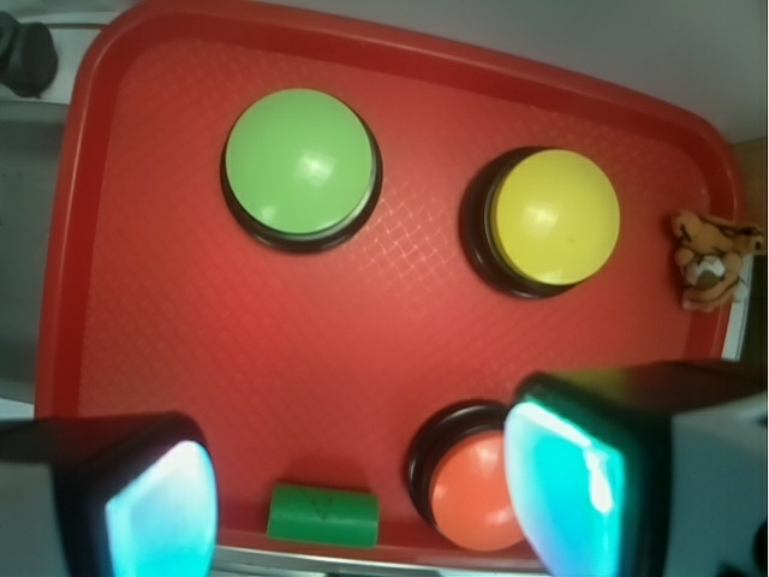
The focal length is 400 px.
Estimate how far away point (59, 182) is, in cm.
19.9
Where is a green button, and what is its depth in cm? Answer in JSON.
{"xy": [300, 159], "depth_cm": 18.9}
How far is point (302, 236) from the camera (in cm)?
19.7
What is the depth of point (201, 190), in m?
0.218
